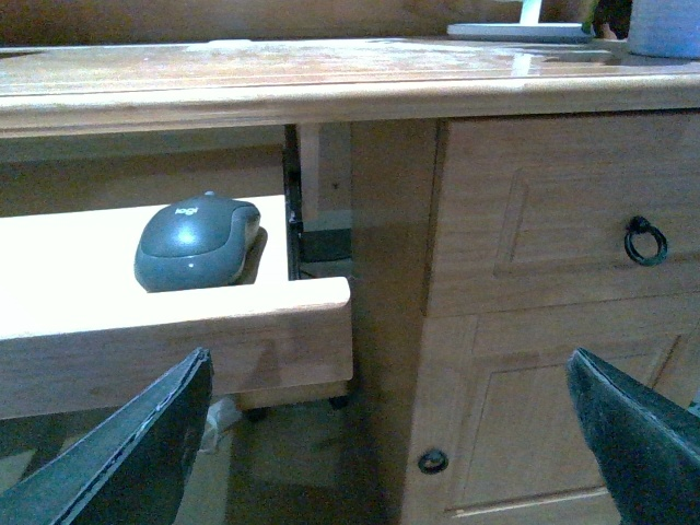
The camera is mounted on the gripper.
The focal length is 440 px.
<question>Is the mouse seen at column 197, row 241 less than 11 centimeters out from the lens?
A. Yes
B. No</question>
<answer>B.</answer>
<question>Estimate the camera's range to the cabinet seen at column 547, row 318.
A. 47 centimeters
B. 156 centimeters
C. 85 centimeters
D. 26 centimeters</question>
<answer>A.</answer>
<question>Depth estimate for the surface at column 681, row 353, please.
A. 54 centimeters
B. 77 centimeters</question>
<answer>A.</answer>
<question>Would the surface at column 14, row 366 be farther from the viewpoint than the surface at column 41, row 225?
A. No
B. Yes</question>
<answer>A.</answer>
